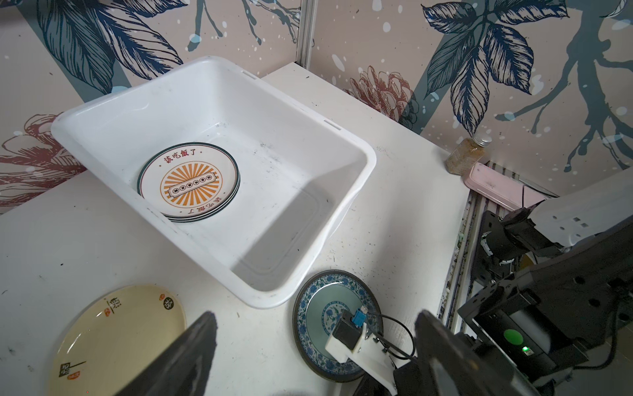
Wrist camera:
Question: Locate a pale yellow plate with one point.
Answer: (116, 343)

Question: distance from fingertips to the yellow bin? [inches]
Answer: No yellow bin visible

